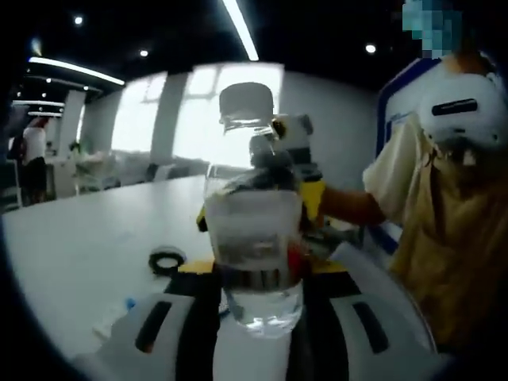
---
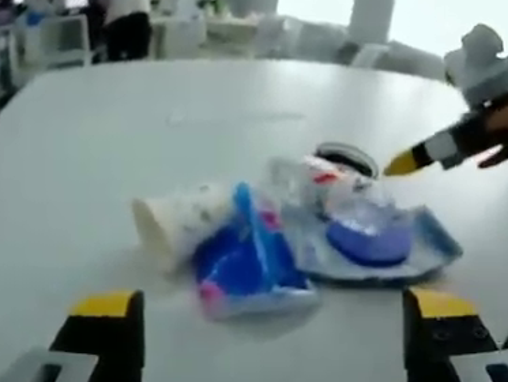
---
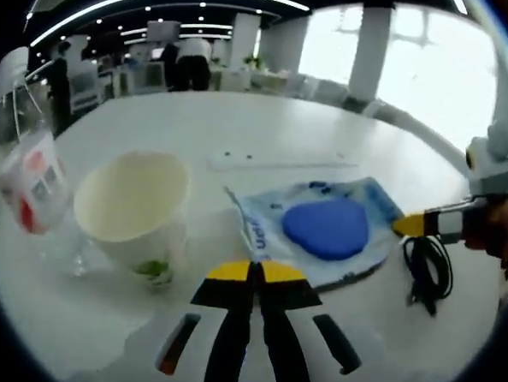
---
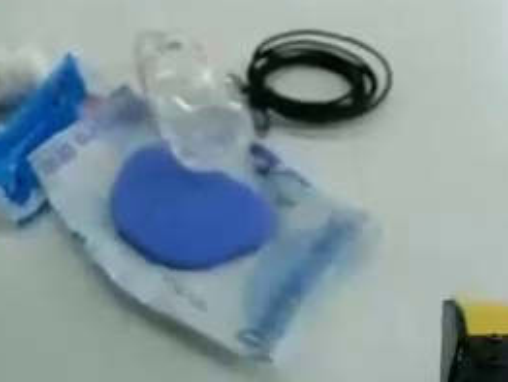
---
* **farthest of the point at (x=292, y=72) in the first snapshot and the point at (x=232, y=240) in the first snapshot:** point at (x=292, y=72) in the first snapshot
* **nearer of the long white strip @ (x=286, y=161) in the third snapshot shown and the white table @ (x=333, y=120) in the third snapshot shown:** long white strip
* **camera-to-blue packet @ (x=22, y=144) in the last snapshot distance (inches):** 10.7
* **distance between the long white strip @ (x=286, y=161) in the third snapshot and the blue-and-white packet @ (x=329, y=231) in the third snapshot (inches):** 5.9
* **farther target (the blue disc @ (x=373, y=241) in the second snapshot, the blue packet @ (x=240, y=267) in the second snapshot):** blue disc
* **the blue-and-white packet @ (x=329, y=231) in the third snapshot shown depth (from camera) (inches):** 6.4
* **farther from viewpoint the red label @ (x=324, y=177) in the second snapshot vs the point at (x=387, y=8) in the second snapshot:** point at (x=387, y=8) in the second snapshot
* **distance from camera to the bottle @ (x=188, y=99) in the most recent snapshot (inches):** 9.8
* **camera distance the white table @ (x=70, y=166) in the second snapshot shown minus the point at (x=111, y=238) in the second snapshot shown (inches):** 3.7
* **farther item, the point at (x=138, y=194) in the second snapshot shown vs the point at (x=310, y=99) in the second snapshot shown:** point at (x=310, y=99) in the second snapshot shown
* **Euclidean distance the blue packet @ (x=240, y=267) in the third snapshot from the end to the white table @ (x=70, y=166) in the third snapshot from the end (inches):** 12.4
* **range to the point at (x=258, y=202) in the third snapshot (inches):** 7.4
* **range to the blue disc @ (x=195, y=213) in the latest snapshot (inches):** 9.5
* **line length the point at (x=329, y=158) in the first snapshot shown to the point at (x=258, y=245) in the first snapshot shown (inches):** 97.0
